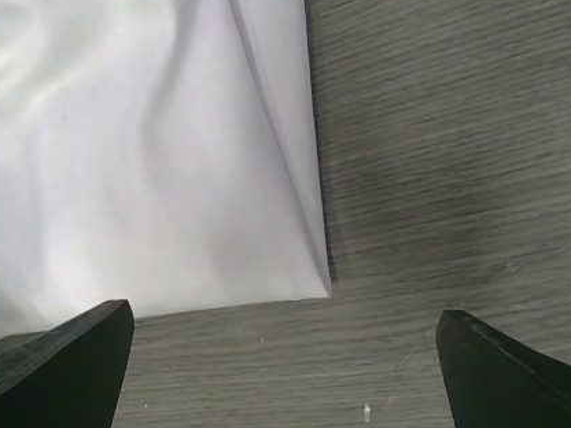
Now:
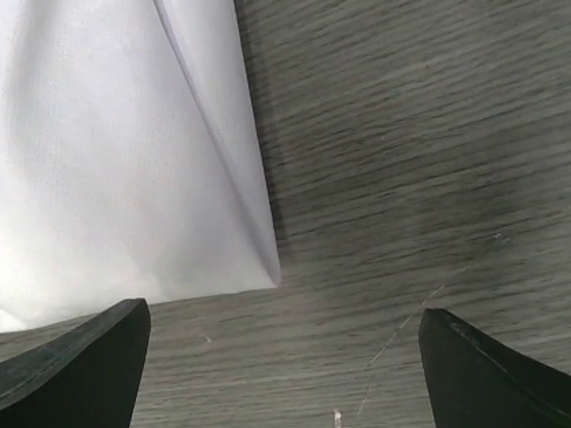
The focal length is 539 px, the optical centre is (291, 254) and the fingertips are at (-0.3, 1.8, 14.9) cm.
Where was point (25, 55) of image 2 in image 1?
[155, 102]
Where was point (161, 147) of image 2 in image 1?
[246, 177]
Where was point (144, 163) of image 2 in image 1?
[231, 189]
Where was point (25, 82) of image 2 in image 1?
[152, 123]
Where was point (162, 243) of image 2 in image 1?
[239, 255]
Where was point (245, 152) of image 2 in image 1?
[310, 184]
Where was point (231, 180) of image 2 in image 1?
[299, 207]
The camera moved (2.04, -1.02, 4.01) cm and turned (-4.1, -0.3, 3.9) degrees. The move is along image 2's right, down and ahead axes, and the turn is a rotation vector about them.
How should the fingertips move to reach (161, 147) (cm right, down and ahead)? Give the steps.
Match in image 1: (246, 177)
Lens distortion: small
Without the rotation = (246, 177) rotated by (4.1, 0.3, -3.9) degrees = (242, 140)
Shift in x = 242 - 161 = 81 px
Pixels from centre = 242 - 291 = -49 px
Depth = (focal length * move right - pixels from centre * move ahead) / shift = (539 * 2.04 - (-49) * 4.01) / 81 = (1099.56 - (-196.49)) / 81 = 1296.05 / 81 = 16.0 cm
Right of the camera = (x - centre x) * depth / focal length = (161 - 291) * 16.0 / 539 = -3.9 cm
Down from the camera = (y - centre y) * depth / focal length = (147 - 254) * 16.0 / 539 = -3.2 cm
From the fingertips = (right, down, depth) - fingertips = (-3.9, -3.2, 16.0) - (-0.3, 1.8, 14.9) = (-3.6, -5.0, 1.1) cm
Is that point where the fingertips would close? no
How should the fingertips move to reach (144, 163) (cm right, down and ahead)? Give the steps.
Match in image 1: (231, 189)
Lens distortion: small
Without the rotation = (231, 189) rotated by (4.1, 0.3, -3.9) degrees = (228, 154)
Shift in x = 228 - 144 = 84 px
Pixels from centre = 228 - 291 = -63 px
Depth = (focal length * move right - pixels from centre * move ahead) / shift = (539 * 2.04 - (-63) * 4.01) / 84 = (1099.56 - (-252.63)) / 84 = 1352.19 / 84 = 16.1 cm
Right of the camera = (x - centre x) * depth / focal length = (144 - 291) * 16.1 / 539 = -4.4 cm
Down from the camera = (y - centre y) * depth / focal length = (163 - 254) * 16.1 / 539 = -2.7 cm
From the fingertips = (right, down, depth) - fingertips = (-4.4, -2.7, 16.1) - (-0.3, 1.8, 14.9) = (-4.1, -4.5, 1.2) cm
Is that point where the fingertips would close? no
